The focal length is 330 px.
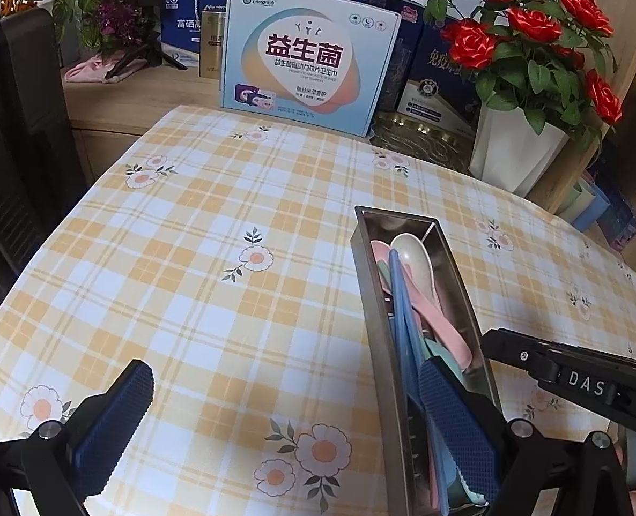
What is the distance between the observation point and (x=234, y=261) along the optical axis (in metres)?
0.298

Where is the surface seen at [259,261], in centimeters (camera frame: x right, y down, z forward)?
(-5.4, 0.3, 30.4)

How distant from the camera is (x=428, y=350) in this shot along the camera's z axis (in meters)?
0.242

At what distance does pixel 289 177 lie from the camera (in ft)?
1.306

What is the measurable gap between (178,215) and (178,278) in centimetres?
8.2

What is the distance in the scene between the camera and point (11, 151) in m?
0.330

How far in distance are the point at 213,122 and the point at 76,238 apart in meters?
0.277

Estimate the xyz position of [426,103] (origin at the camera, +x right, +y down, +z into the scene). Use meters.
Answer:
(0.253, -0.351, 0.668)

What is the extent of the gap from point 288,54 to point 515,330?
1.690 feet

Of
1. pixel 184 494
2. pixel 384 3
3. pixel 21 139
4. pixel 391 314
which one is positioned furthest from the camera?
pixel 384 3

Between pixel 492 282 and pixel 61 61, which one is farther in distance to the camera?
pixel 61 61

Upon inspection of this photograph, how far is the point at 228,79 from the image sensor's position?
1.679 ft

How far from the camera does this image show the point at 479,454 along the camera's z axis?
6.7cm

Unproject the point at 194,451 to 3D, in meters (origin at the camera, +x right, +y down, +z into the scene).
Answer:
(-0.081, 0.132, 0.185)

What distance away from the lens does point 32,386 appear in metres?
0.171

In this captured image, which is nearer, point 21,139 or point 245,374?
point 245,374

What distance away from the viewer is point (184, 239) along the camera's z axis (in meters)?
0.301

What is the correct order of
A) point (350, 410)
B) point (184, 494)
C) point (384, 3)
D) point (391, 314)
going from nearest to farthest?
point (184, 494) → point (350, 410) → point (391, 314) → point (384, 3)

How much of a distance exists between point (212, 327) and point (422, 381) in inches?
7.33

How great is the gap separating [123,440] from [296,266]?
0.242m

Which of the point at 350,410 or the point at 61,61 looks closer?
the point at 350,410

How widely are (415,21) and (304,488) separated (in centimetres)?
75.6

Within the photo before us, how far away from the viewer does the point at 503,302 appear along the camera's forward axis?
1.130 ft
